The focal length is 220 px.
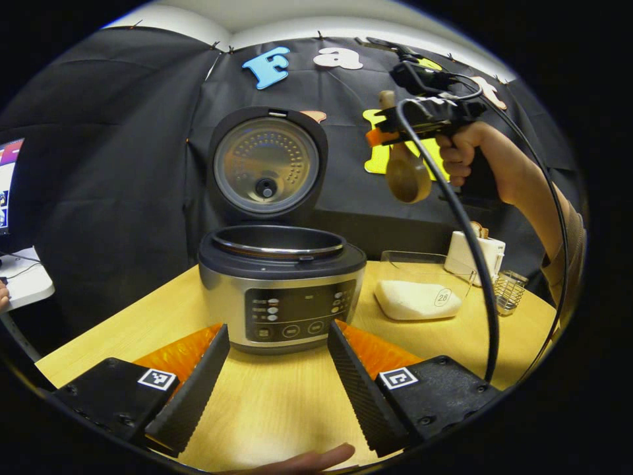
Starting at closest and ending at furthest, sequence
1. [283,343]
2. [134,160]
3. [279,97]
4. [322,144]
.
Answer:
1. [283,343]
2. [322,144]
3. [134,160]
4. [279,97]

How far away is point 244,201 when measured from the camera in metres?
0.336

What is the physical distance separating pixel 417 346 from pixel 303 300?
217 mm

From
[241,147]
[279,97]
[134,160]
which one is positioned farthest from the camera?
[279,97]

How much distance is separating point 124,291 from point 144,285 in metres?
0.096

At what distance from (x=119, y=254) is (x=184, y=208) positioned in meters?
0.332

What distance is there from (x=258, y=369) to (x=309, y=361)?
0.208 ft

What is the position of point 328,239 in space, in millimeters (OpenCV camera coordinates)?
(19, 3, 324)

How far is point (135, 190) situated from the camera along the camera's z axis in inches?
20.13

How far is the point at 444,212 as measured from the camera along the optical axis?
24.63 inches

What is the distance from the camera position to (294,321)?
18.9 cm

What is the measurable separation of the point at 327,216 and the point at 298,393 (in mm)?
571

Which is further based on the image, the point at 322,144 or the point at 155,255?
the point at 155,255

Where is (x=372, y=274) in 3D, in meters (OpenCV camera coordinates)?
(0.161, 0.118, 0.572)

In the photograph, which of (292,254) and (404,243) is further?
(404,243)

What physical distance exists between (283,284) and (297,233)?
0.192 metres

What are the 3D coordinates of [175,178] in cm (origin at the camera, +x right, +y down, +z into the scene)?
(-52.9, -26.5, 63.8)

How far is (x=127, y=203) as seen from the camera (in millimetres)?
494

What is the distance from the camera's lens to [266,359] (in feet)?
0.679

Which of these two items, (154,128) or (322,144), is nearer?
(322,144)

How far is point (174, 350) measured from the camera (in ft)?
0.262

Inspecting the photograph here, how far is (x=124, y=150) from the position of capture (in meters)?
0.437

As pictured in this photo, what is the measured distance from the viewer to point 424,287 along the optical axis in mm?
312
